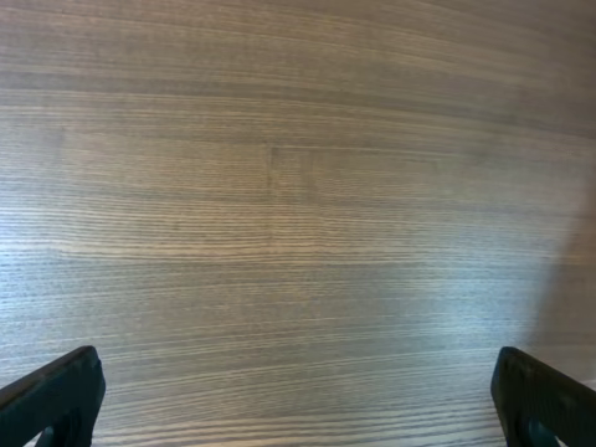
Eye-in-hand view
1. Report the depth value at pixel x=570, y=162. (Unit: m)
~0.453 m
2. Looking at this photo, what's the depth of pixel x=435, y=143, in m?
~0.405 m
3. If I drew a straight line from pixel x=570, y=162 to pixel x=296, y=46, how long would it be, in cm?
~33.5 cm
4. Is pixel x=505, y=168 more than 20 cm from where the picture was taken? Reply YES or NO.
YES
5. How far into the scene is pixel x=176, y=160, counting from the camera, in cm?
~32.9 cm
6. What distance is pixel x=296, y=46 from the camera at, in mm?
~382 mm
